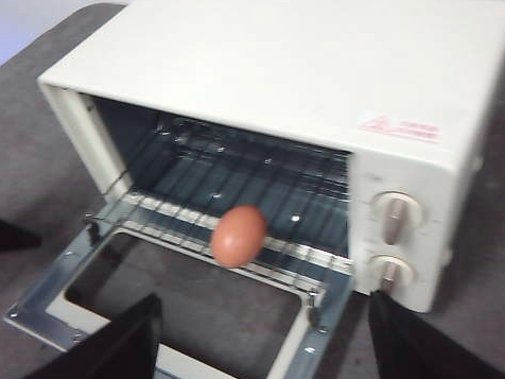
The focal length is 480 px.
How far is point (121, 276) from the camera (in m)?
0.512
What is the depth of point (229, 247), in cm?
40.8
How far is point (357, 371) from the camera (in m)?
0.414
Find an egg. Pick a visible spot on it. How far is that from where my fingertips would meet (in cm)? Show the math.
Where the fingertips would meet: at (268, 307), depth ≈ 12.3 cm
Egg: at (238, 237), depth ≈ 41.0 cm
Forward = object depth - fingertip depth = 41.0 - 12.3 = 28.7 cm
Right of the fingertips ≈ -2.3 cm
Down from the fingertips ≈ 0.9 cm
Distance = sqrt(forward^2 + right^2 + down^2) = sqrt(28.7^2 + (-2.3)^2 + 0.9^2) = 28.8 cm
